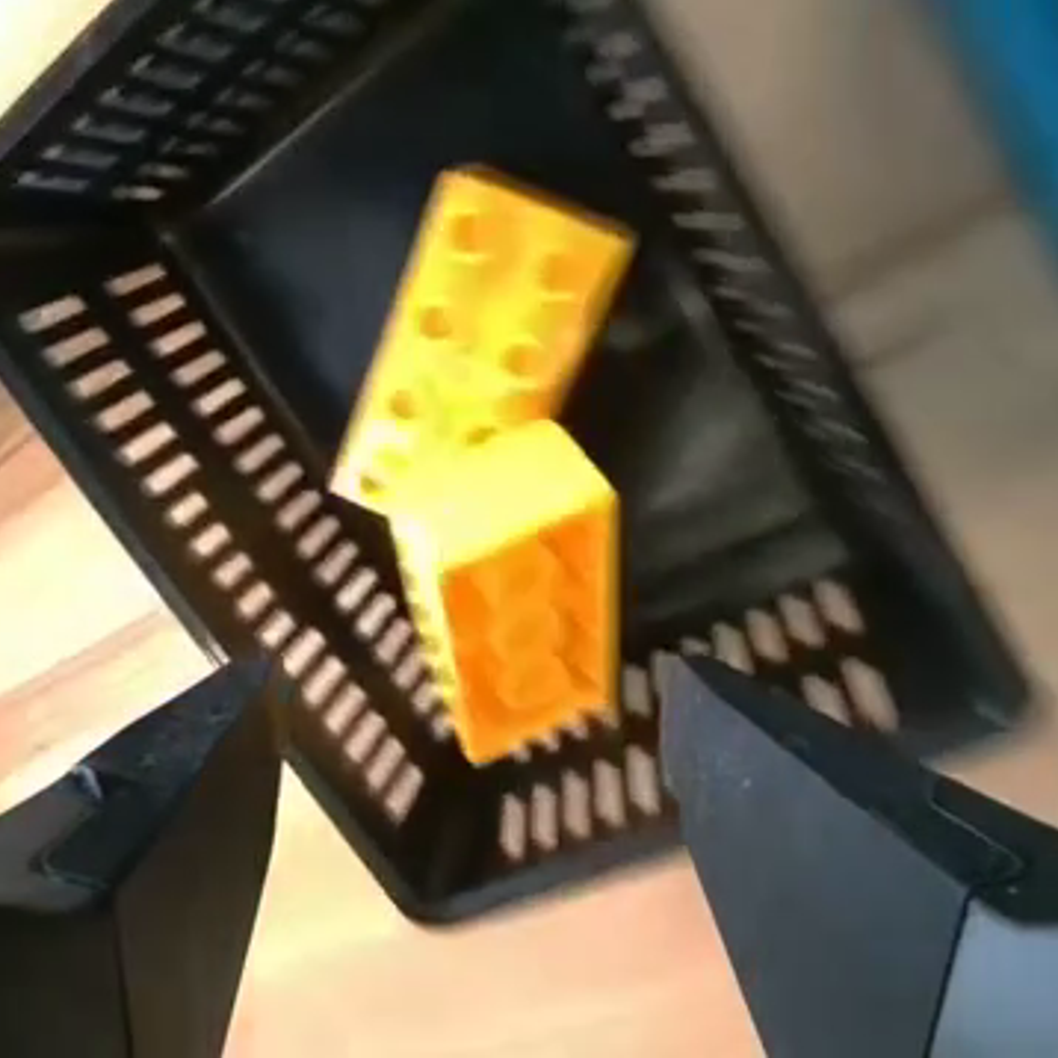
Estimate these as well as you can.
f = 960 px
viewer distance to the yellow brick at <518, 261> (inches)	6.3
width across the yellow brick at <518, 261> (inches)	1.3
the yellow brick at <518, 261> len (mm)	48
